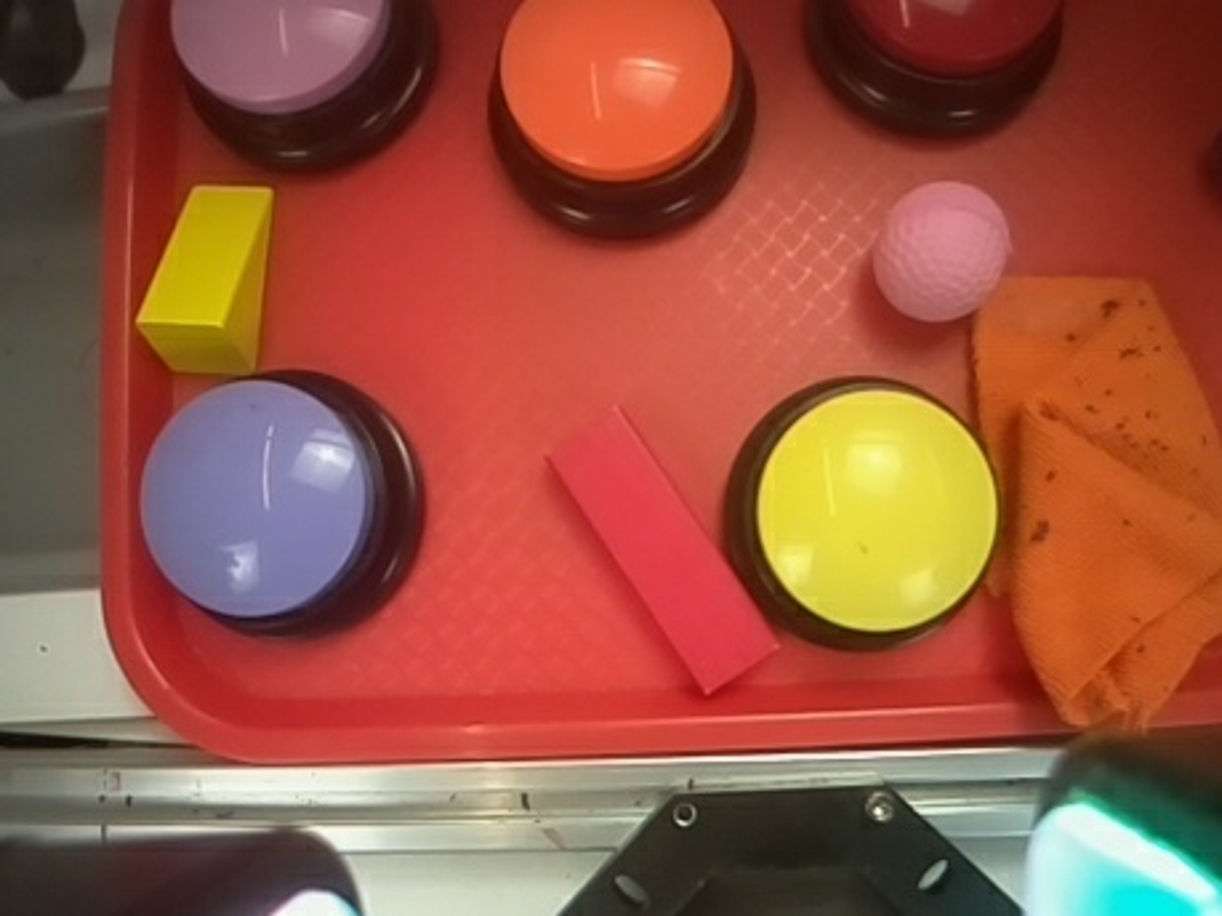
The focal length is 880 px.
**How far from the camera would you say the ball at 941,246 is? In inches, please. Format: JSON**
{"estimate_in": 10.0}

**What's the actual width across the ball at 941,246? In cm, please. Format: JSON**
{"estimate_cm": 3.7}

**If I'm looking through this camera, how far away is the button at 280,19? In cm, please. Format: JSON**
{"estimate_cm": 25.2}

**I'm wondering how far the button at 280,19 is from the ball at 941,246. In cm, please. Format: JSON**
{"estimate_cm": 21.0}

